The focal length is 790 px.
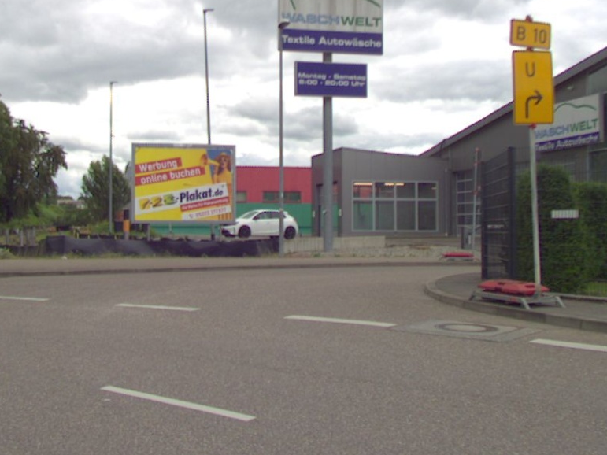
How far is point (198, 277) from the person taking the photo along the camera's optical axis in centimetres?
1829

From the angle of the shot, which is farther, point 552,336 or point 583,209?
point 583,209

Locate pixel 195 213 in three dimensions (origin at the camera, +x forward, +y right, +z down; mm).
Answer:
(28177, -3939, -480)

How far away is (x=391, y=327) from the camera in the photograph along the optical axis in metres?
9.14

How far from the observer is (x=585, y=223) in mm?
11789

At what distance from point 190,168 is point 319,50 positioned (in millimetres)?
6247

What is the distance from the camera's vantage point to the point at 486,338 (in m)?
8.37

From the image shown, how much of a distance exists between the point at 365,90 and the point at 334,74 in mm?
1306

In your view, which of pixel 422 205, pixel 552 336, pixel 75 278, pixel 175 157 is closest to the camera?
pixel 552 336

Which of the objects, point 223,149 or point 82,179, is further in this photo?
point 82,179

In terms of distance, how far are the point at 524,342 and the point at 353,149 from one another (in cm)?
4261

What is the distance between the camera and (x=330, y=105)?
1148 inches

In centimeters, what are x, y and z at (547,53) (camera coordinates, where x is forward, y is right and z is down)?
(1025, 299, -212)

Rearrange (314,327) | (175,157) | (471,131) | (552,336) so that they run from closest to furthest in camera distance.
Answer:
(552,336) < (314,327) < (175,157) < (471,131)

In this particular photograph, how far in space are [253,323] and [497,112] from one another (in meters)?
38.8

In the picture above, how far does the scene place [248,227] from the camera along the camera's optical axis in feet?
124

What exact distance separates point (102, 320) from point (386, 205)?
160ft

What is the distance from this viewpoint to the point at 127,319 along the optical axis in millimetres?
10034

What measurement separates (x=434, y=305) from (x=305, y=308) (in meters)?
1.82

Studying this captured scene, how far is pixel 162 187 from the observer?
27.8 metres

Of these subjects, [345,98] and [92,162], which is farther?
[92,162]

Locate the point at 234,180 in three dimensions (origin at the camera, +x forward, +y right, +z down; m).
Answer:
(28.58, -2.57, -1.67)

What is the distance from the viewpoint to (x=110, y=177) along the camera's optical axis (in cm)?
6226
